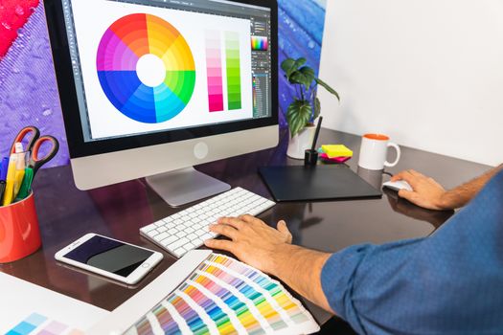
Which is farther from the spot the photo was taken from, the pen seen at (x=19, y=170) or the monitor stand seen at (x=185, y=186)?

monitor stand

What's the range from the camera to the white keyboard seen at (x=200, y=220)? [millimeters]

737

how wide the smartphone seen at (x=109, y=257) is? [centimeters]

5.9

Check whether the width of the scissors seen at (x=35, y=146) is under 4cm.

no

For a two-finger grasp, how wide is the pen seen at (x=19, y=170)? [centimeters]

1.3

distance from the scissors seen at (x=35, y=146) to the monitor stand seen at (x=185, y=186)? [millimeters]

317

